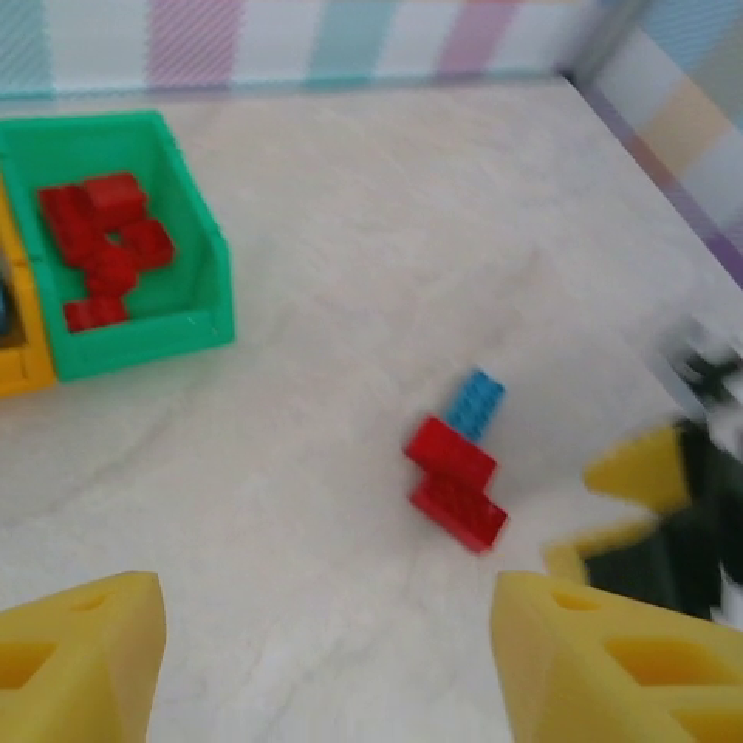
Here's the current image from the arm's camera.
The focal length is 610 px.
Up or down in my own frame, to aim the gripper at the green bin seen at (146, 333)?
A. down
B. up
A
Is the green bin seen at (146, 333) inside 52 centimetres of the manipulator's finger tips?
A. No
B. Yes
B
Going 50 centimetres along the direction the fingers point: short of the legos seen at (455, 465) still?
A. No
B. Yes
A
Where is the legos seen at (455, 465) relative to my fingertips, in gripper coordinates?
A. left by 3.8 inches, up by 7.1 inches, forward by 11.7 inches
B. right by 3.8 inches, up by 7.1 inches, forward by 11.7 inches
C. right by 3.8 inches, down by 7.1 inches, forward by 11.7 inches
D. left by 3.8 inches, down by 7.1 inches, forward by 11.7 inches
C
